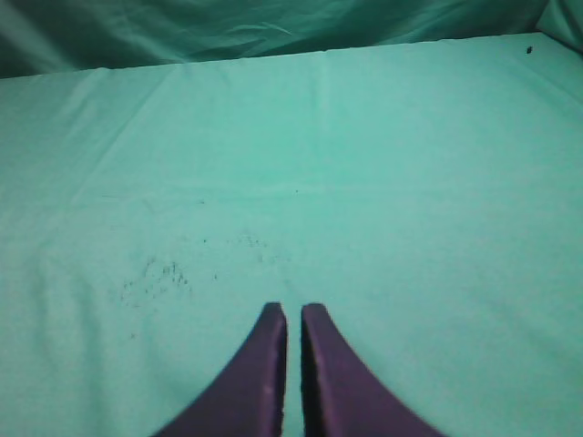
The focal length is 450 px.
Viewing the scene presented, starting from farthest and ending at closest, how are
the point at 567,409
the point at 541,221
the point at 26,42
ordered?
the point at 26,42, the point at 541,221, the point at 567,409

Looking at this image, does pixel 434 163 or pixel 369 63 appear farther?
pixel 369 63

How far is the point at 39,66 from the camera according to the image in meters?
0.743

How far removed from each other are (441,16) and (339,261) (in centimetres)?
44.3

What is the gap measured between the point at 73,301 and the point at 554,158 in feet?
1.282

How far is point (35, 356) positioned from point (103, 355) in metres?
0.047

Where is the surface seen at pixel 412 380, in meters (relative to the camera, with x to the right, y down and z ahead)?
(0.063, 0.095, 0.241)

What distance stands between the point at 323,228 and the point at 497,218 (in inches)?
4.98

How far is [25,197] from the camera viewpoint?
44.4 cm

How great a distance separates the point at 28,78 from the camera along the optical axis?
0.734 metres

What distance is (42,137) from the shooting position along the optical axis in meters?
0.547

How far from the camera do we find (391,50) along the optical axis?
23.96 inches

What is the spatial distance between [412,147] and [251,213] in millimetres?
163

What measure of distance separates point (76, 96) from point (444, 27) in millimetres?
519

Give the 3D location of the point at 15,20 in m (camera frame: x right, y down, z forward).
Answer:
(-0.434, -0.284, 0.701)

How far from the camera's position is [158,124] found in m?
0.532

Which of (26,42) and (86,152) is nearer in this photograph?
(86,152)

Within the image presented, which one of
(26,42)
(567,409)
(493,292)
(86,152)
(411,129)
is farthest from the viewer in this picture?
(26,42)

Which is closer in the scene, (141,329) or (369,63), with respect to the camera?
(141,329)

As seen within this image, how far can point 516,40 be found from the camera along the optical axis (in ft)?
1.876

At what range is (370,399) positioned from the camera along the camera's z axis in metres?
0.073

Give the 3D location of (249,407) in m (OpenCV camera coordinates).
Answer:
(-0.007, 0.032, 0.070)

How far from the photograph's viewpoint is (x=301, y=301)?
293 millimetres
